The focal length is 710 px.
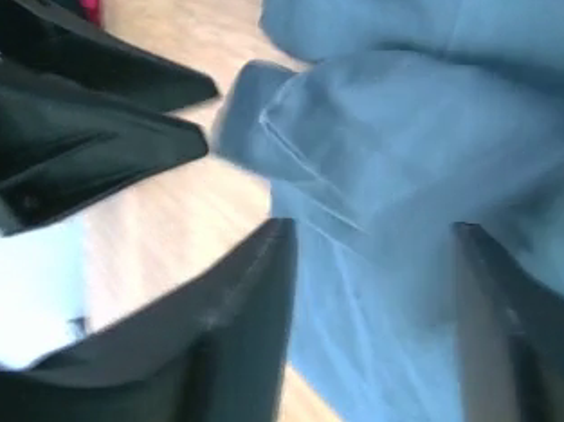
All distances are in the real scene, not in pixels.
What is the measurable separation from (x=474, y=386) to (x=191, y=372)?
0.177 feet

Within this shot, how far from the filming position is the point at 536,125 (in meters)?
0.19

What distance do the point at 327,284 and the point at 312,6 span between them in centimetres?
11.8

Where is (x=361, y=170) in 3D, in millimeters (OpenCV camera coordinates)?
(25, -13, 219)

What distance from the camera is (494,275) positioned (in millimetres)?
106

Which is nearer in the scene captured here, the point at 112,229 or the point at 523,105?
the point at 523,105

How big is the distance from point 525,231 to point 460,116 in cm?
3.8

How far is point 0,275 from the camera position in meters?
0.90

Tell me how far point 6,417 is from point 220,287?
60 millimetres

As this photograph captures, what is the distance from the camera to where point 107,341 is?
0.09 metres

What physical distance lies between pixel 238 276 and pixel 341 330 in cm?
19.2

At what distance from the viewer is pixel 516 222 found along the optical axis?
7.59 inches

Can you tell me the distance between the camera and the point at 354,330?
0.28 m

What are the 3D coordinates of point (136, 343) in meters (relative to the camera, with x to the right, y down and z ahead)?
(-0.016, 0.015, 0.084)

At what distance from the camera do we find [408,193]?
206 millimetres

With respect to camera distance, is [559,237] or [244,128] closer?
[559,237]

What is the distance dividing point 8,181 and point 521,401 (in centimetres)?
24.0

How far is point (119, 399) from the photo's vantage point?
54 millimetres

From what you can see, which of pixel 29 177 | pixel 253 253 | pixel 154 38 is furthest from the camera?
pixel 154 38

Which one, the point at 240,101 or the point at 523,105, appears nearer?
the point at 523,105

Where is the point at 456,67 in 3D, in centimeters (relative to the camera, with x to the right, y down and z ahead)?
(5.4, -4.4, 21.2)

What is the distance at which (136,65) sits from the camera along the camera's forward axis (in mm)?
315

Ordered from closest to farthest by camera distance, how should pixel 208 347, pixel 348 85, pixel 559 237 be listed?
1. pixel 208 347
2. pixel 559 237
3. pixel 348 85
